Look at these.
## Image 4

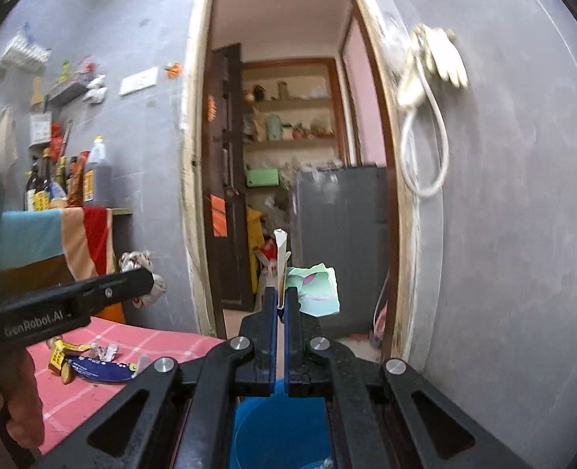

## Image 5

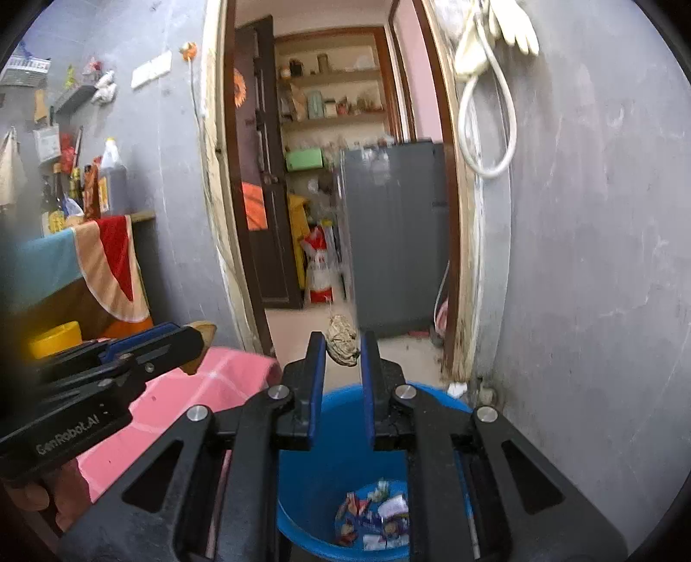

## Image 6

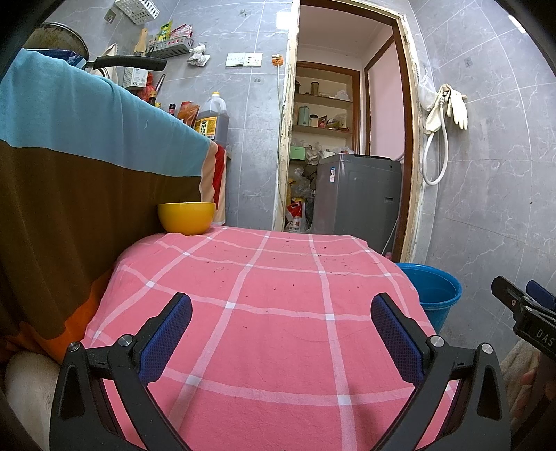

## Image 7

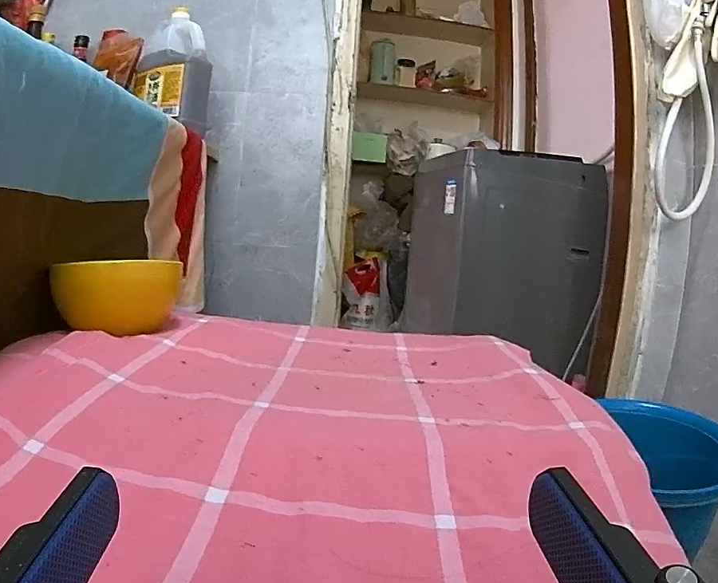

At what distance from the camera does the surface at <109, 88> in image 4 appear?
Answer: 665 millimetres
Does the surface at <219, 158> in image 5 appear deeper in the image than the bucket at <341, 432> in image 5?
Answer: Yes
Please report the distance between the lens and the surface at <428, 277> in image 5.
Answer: 1119 millimetres
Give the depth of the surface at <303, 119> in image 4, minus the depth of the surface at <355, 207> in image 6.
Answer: 664 millimetres
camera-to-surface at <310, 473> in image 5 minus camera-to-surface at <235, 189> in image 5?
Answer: -407 millimetres
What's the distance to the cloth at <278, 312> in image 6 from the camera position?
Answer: 210 millimetres
